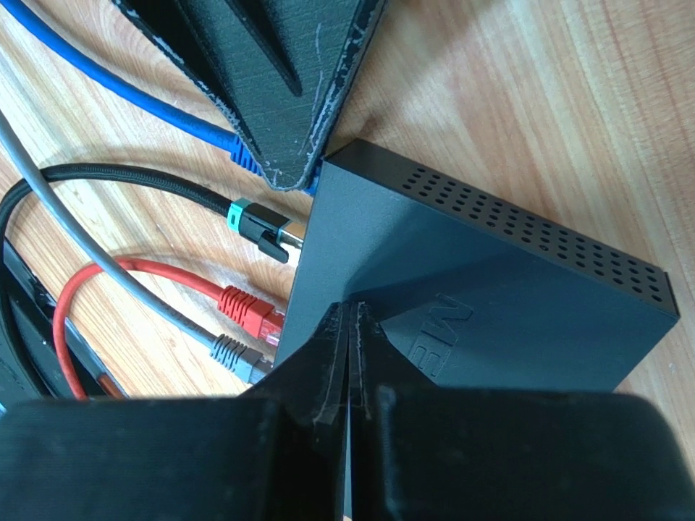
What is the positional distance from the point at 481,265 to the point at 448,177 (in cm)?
3.2

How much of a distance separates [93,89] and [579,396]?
208 mm

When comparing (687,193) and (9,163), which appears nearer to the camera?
(687,193)

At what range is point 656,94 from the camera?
113mm

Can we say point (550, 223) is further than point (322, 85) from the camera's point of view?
Yes

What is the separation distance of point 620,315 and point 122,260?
0.205 meters

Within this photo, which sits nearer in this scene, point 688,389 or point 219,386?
point 688,389

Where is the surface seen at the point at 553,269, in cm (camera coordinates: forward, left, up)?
(11.9, -5.3, -0.2)

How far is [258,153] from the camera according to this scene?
13.5cm

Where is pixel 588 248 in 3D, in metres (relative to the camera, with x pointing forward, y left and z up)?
(0.129, -0.067, 0.003)

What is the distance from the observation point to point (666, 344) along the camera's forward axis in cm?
14.1

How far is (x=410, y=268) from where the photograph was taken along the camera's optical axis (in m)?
0.135

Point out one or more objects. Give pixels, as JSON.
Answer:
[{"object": "teal ring", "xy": [235, 214]}]

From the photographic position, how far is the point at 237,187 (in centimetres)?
18.0

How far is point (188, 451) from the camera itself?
3.2cm

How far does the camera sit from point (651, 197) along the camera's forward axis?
0.124 meters

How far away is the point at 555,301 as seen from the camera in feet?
0.403

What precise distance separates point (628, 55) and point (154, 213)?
0.182 metres
